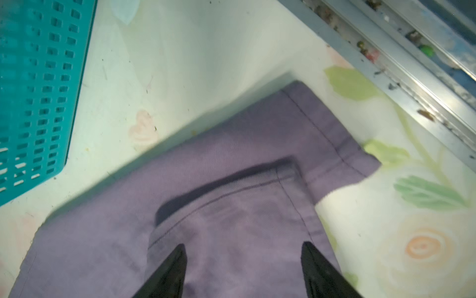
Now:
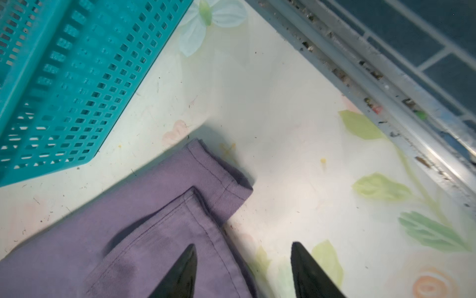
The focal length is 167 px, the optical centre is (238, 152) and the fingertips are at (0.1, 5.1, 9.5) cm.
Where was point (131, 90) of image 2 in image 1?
[74, 83]
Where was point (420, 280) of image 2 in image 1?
[414, 241]
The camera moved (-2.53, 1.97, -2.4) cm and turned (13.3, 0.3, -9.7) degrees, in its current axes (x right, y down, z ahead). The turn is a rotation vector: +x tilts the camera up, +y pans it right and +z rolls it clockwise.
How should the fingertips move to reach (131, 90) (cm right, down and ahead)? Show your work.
Match in image 1: (74, 83)
Lens distortion: small
With the camera's turn undone = (74, 83) rotated by (-13.3, -0.3, 9.7) degrees = (95, 101)
Disparity in x = 95 - 131 = -36 px
Pixels from centre = 95 - 238 = -143 px
Depth = (focal length × move right - pixels from centre × move ahead) / disparity = (167 × (-2.53) - (-143) × (-2.4)) / (-36) = (-422.51 - 343.2) / (-36) = -765.71 / (-36) = 21.3 cm
Right of the camera ≈ -13.7 cm
Down from the camera ≈ -7.4 cm
From the fingertips = (right, down, depth) - fingertips = (-13.7, -7.4, 21.3) - (0.1, 5.1, 9.5) = (-13.8, -12.5, 11.8) cm
If I closed now, would that point be between the fingertips? no
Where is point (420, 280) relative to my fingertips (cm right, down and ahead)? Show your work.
Match in image 1: (414, 241)
Lens distortion: small
With the camera's turn undone = (414, 241) rotated by (-13.3, -0.3, 9.7) degrees = (423, 335)
Disparity in y = 335 - 280 = 55 px
Pixels from centre = 335 - 152 = 183 px
Depth = (focal length × move down - pixels from centre × move ahead) / disparity = (167 × 1.97 - 183 × (-2.4)) / 55 = (328.99 - (-439.2)) / 55 = 768.19 / 55 = 14.0 cm
Right of the camera ≈ 15.3 cm
Down from the camera ≈ 10.1 cm
From the fingertips = (right, down, depth) - fingertips = (15.3, 10.1, 14.0) - (0.1, 5.1, 9.5) = (15.2, 5.0, 4.5) cm
If I closed now, would that point be between the fingertips? no
